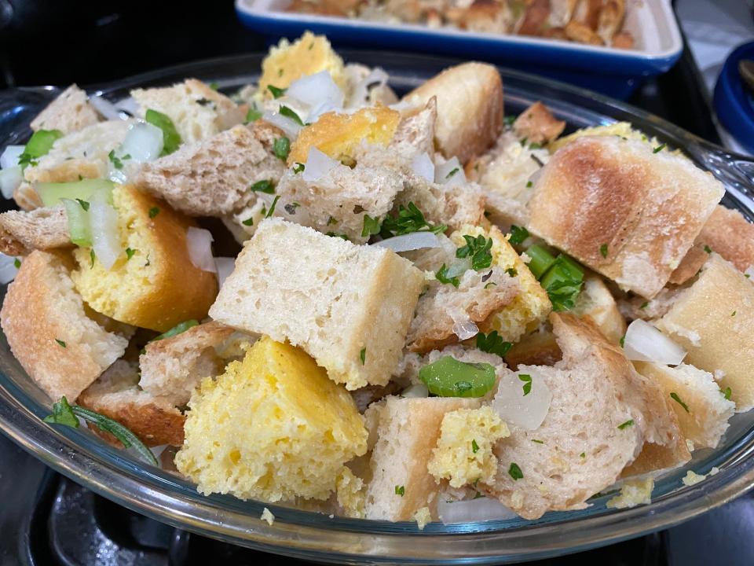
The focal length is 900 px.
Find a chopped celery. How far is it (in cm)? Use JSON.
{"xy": [75, 191], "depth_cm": 25.8}
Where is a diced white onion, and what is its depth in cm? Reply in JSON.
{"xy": [473, 511], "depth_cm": 22.1}
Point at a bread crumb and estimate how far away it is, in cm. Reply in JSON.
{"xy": [633, 494], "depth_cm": 21.7}
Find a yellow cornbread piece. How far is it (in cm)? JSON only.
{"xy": [271, 428], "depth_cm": 20.2}
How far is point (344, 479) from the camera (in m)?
0.217
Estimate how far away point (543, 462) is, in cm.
21.4
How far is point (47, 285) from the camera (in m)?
0.241
